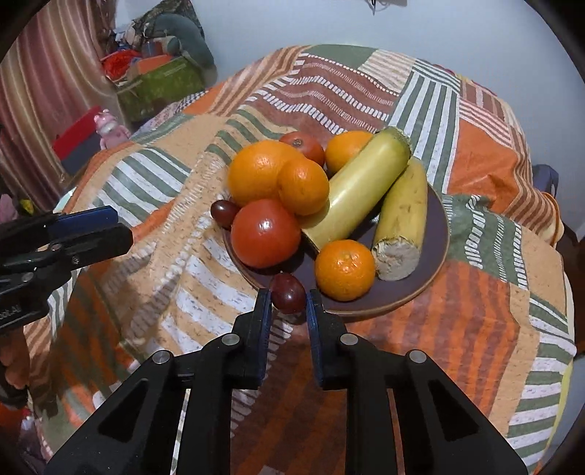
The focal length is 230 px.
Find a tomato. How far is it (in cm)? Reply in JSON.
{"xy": [265, 234], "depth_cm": 13.2}
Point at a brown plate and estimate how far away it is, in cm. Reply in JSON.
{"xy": [437, 256], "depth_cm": 13.4}
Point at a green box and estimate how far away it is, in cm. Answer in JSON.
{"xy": [161, 84], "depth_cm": 91.6}
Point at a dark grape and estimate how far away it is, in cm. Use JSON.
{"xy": [223, 214], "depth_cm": 16.6}
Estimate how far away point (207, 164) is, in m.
0.208
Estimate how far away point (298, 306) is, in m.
0.114
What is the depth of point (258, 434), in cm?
9.4
